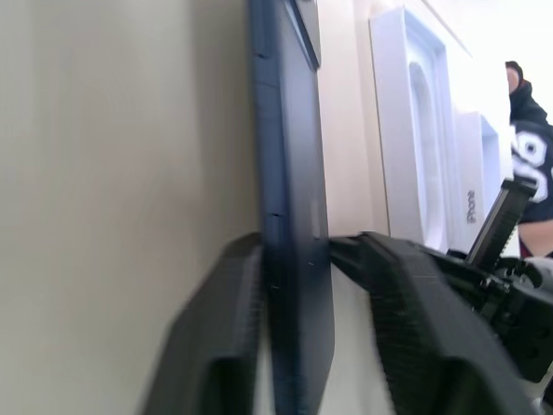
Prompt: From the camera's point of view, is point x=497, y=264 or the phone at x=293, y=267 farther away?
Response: point x=497, y=264

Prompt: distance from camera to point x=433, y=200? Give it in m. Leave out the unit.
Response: 0.287

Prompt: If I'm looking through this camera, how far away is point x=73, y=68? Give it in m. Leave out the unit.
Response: 0.092

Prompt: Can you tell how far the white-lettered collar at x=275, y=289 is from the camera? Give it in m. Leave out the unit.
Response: not in frame

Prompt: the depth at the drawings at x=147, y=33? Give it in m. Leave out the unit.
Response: drawings not found

